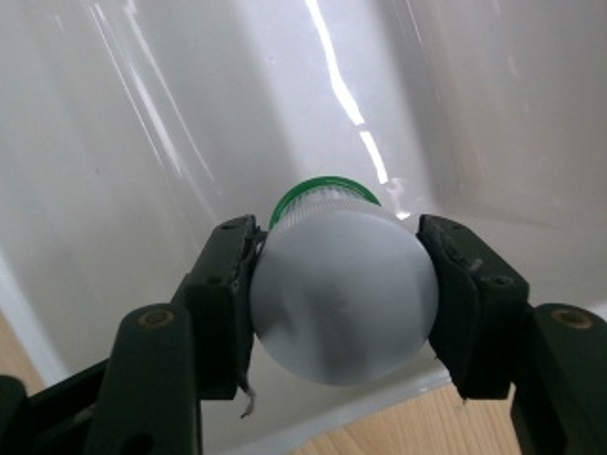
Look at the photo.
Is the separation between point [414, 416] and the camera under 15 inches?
yep
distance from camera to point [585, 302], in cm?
Looks like 11.6 centimeters.
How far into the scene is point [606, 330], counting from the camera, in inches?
Around 2.6 inches.
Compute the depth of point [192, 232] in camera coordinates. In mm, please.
Roughly 224 millimeters.
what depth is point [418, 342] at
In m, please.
It's roughly 0.088 meters from the lens.
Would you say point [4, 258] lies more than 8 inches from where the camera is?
nope
